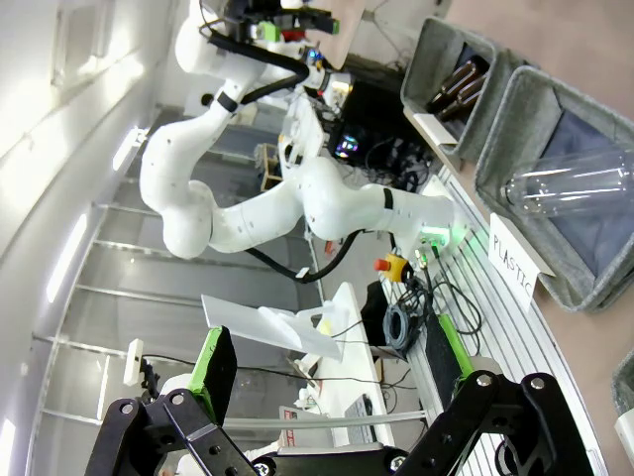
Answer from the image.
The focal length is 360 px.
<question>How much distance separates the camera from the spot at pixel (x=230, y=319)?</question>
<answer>104.4 centimeters</answer>
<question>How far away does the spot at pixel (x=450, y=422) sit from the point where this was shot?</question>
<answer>7.9 centimeters</answer>
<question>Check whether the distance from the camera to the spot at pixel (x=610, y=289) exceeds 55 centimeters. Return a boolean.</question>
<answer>False</answer>
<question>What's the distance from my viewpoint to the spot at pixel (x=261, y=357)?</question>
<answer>325.0 centimeters</answer>
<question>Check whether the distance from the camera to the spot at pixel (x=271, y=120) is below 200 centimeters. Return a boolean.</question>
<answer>False</answer>
